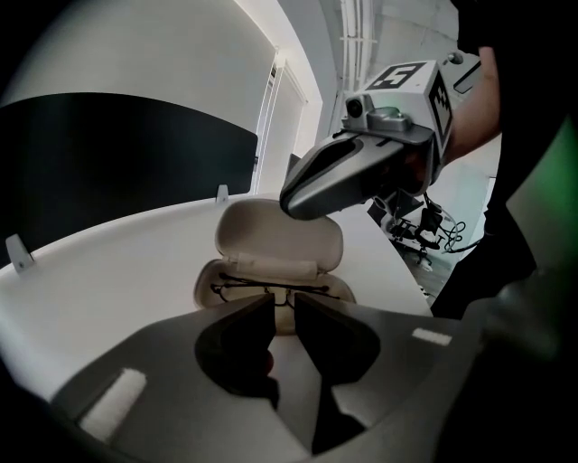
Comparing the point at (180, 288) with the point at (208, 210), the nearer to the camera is the point at (180, 288).
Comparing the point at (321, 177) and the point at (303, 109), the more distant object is the point at (303, 109).
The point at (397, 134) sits 0.074 metres from the camera.
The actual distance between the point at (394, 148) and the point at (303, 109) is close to 1.806 metres.
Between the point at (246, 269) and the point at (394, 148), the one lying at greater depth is the point at (246, 269).
